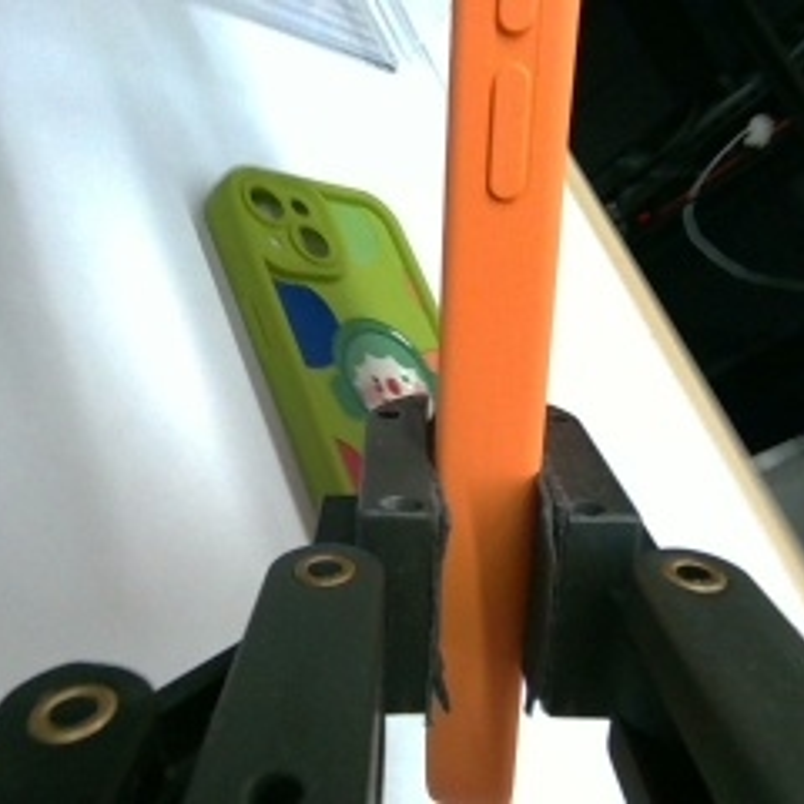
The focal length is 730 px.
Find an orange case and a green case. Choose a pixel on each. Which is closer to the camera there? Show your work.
Orange case: at (490, 336), depth ≈ 6.8 cm
Green case: at (333, 316), depth ≈ 21.8 cm
Comparison: 6.8 < 21.8
Closer to the camera: orange case
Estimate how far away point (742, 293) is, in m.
1.486
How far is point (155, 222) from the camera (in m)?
0.205
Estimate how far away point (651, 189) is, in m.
1.548
